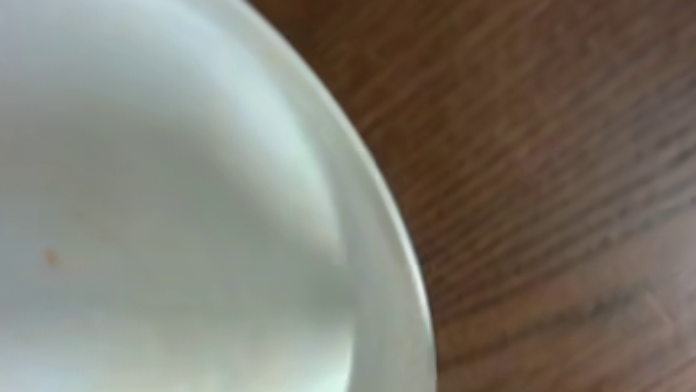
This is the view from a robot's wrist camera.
### From the camera's point of view, which is nearer: the point at (74, 330) or the point at (550, 36)? Tell me briefly.
The point at (550, 36) is closest.

### Can you tell how far the point at (607, 45) is from the camera? Tell me briefly.
4.5 inches.

### Along the viewing direction, how far away is the point at (140, 34)? Tell me briefly.
Around 4.8 inches.

### depth of the point at (333, 383)
Tell me briefly.
Around 5.1 inches.

### What distance separates the point at (390, 40) from the camera? Tell me briefly.
It's about 4.7 inches away.

### i need the depth for the point at (222, 251)
Tell me briefly.
Approximately 5.1 inches.

### How far apart, point to point, are the point at (74, 330) and the point at (607, 45)? Tell me briefly.
Somewhere around 5.3 inches.

